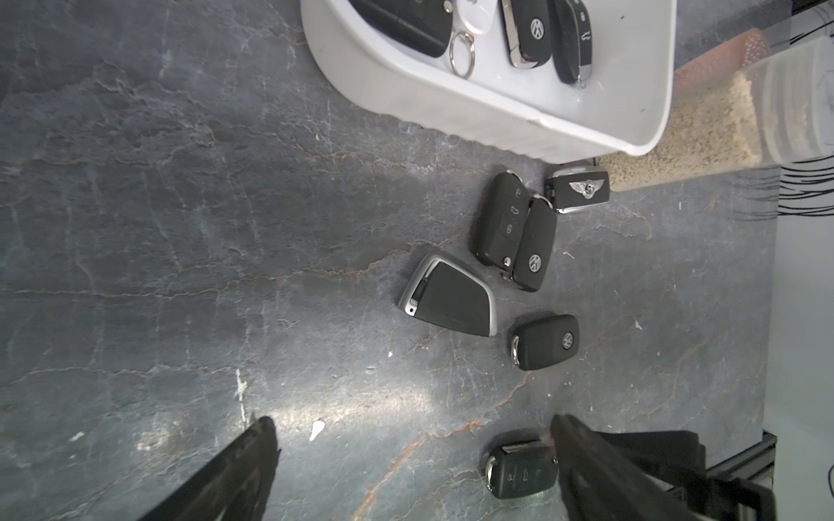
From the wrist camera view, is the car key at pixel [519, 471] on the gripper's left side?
Nope
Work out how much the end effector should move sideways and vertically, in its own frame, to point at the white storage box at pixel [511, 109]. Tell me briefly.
It's 1.8 inches right and 3.4 inches up.
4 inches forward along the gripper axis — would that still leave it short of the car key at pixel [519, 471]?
Nope
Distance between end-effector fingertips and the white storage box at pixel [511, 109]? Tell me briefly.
I'd put it at 5.2 inches.
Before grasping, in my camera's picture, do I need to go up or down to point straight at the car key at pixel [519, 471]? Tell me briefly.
Nudge it down.
